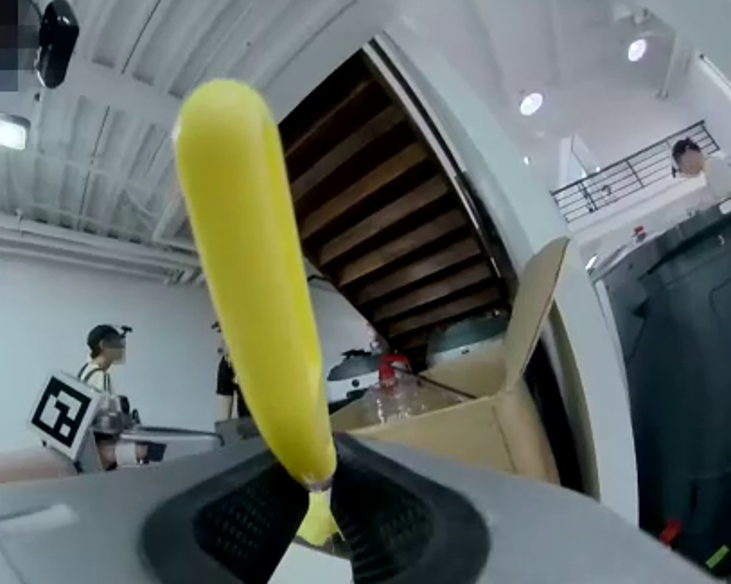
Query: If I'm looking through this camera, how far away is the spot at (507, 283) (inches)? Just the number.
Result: 87.1
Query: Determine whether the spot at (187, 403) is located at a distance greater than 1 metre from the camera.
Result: Yes
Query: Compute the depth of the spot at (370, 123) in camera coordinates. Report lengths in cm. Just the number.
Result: 153.9
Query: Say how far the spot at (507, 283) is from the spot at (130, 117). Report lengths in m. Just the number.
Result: 2.979
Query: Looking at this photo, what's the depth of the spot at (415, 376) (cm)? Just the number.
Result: 97.4
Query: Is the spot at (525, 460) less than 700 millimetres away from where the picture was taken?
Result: Yes
